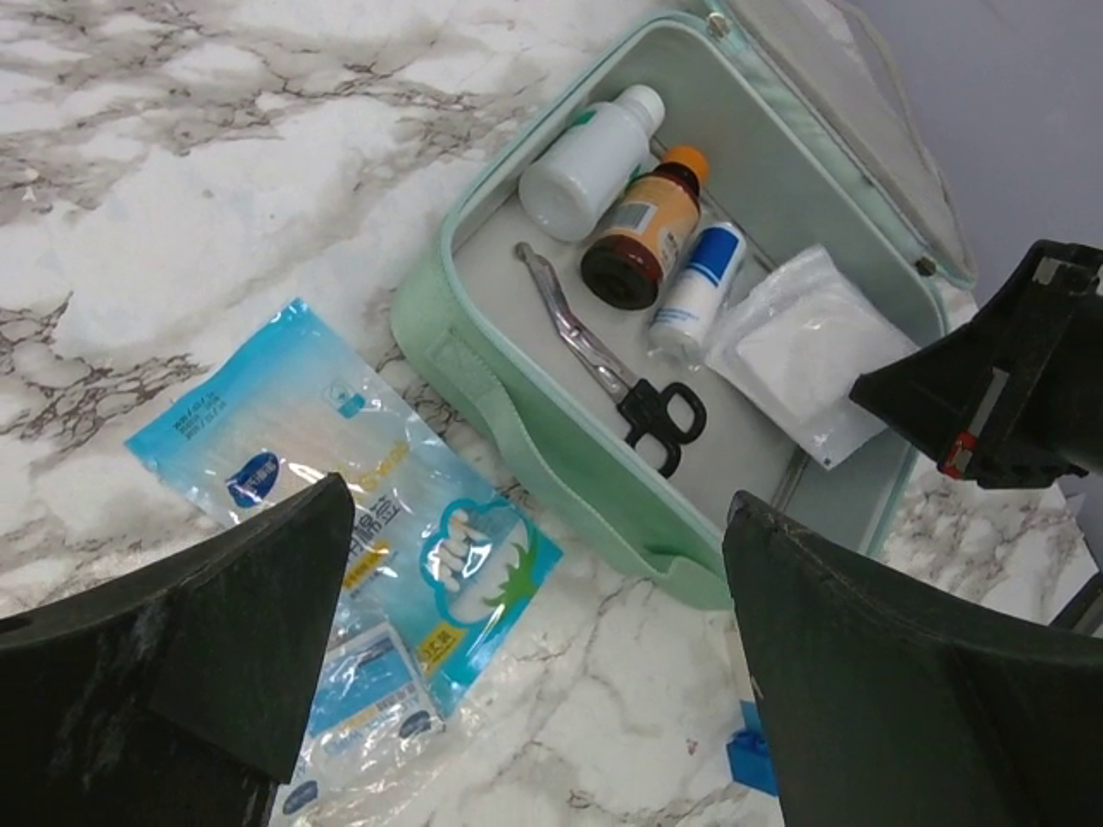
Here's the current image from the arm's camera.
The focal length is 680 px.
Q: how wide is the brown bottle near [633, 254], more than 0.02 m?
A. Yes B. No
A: A. Yes
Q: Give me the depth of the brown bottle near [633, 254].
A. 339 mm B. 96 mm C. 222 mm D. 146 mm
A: A. 339 mm
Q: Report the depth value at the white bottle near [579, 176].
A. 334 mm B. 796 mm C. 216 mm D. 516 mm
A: A. 334 mm
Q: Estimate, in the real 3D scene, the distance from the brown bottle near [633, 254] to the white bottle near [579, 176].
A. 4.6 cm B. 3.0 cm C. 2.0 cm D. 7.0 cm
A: A. 4.6 cm
